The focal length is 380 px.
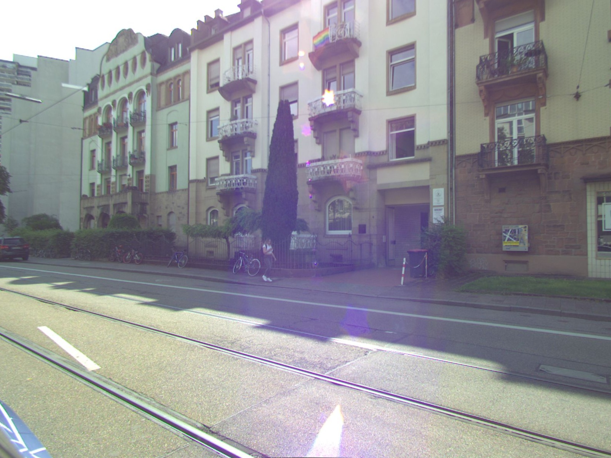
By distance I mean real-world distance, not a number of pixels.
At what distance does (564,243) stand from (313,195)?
1164cm

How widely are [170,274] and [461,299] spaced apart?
1232 cm

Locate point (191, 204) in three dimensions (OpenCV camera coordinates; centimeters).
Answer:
(-863, -183, 2890)

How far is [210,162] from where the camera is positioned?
93.1 ft

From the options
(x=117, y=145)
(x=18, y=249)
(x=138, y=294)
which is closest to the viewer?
(x=138, y=294)

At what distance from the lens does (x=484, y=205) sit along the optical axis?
16204 millimetres

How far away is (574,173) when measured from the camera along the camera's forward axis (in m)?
14.2

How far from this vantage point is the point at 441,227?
15460 millimetres

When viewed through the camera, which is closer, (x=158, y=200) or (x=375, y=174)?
(x=375, y=174)

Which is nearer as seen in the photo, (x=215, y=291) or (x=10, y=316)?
(x=10, y=316)

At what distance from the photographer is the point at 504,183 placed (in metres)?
15.8

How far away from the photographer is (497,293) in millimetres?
10512

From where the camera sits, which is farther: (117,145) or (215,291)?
(117,145)

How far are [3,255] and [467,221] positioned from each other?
29718 millimetres

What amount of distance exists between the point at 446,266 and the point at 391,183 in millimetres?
5460

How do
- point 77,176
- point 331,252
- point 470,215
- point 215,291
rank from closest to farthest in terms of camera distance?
1. point 215,291
2. point 470,215
3. point 331,252
4. point 77,176

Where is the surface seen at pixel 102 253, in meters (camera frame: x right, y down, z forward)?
(-13.17, 1.54, 24.92)

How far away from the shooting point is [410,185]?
18.0 meters

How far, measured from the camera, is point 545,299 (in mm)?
9420

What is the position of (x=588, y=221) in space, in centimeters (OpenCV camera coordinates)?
(1045, -28, 1397)

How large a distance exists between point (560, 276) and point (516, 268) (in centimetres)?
163

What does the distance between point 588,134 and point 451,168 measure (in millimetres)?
5040

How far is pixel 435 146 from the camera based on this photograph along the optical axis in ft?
56.9
